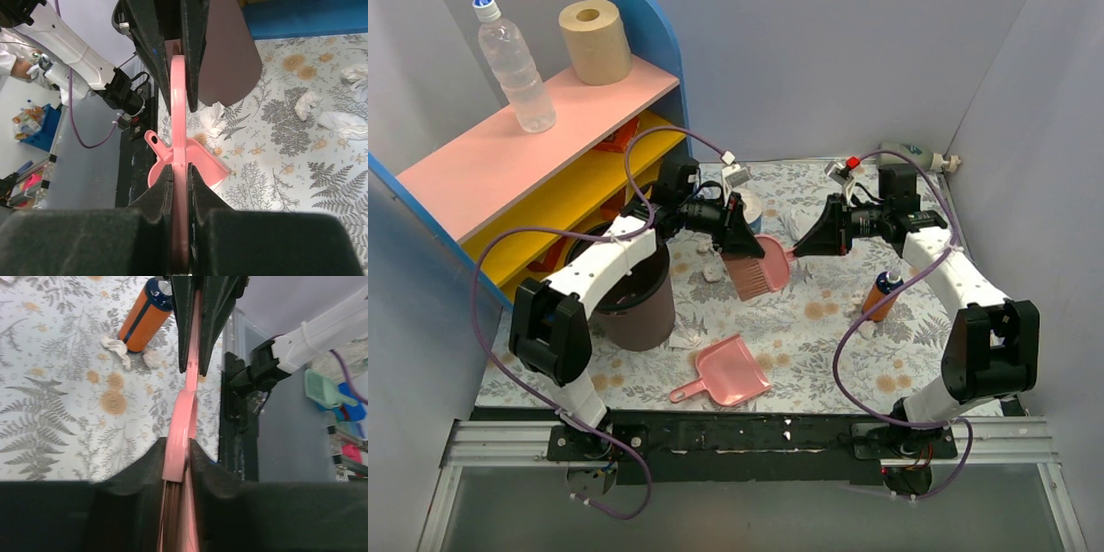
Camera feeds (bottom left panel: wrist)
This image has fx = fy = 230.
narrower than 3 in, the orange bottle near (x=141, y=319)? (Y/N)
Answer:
Y
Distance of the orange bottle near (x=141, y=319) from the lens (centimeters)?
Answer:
36
